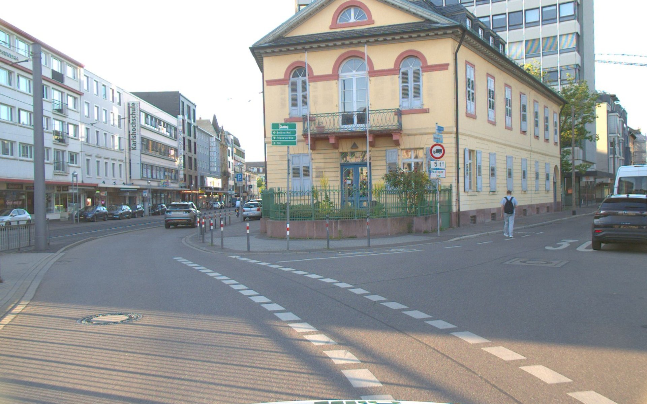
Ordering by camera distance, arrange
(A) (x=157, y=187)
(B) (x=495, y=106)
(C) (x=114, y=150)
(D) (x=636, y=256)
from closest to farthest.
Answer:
(D) (x=636, y=256) < (B) (x=495, y=106) < (C) (x=114, y=150) < (A) (x=157, y=187)

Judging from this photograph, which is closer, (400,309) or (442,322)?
(442,322)

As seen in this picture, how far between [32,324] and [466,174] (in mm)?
22768

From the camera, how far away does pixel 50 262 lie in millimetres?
13817

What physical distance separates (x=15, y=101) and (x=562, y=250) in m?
46.5

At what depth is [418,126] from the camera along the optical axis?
2586 cm

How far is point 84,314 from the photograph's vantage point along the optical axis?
709 cm

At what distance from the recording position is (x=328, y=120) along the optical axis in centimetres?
2710

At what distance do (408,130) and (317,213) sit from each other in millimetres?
7779

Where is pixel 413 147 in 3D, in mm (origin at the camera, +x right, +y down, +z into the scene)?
(4036, -2351, 26022)

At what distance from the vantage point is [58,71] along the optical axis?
180 ft

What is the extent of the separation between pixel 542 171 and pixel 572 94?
12514mm

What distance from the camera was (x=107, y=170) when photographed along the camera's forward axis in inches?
2601

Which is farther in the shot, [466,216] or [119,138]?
[119,138]

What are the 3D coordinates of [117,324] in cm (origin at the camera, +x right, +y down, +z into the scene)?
(-255, 144, 655)

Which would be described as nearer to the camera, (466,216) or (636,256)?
(636,256)

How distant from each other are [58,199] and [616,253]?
52.3 meters

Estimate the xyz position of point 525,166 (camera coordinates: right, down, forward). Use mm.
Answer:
(13037, -2015, 36146)

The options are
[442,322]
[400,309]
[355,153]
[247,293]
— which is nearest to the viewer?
[442,322]

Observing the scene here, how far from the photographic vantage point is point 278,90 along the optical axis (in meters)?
27.9

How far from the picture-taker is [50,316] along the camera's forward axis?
6884mm

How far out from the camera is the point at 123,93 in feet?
234

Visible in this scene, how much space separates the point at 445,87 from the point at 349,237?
981cm
